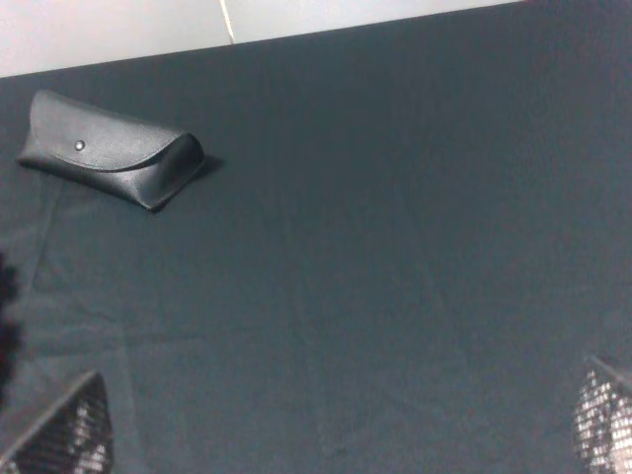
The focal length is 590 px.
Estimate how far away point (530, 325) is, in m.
0.383
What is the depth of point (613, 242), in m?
0.417
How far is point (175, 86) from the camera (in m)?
0.608
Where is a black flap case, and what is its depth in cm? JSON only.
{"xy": [109, 148], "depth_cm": 48.5}
